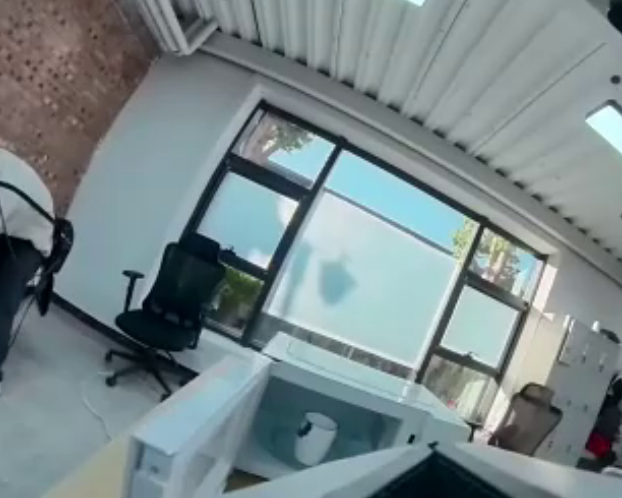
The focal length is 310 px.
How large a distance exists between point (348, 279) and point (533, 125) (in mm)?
2108

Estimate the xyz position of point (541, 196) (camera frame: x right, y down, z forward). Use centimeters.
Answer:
(222.1, -62.6, 248.7)

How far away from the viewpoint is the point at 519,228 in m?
2.734

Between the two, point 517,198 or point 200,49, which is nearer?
point 517,198

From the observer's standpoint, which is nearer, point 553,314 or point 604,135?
point 604,135

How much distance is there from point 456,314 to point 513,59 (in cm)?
233.9

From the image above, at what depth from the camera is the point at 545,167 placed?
2.138m

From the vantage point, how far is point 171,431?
0.224m

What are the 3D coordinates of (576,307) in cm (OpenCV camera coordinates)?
(282.7, 56.7, 244.4)

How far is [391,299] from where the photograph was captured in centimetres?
292.3

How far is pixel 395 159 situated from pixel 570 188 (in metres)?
1.707

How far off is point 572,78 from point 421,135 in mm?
1458

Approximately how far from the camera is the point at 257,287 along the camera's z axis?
2.975 metres

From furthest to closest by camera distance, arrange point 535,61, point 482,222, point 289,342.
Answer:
point 482,222, point 535,61, point 289,342

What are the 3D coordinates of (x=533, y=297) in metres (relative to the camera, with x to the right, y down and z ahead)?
(2.410, 0.484, 2.734)

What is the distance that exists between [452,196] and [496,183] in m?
0.493

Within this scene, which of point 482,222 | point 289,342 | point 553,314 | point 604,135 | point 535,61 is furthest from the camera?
point 482,222

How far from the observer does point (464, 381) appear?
2.729 m

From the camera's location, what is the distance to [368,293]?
2.941 metres

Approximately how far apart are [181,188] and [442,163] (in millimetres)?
2363

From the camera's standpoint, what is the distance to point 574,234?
2.495 m

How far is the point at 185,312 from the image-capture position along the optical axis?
8.185ft

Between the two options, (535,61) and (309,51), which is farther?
(309,51)
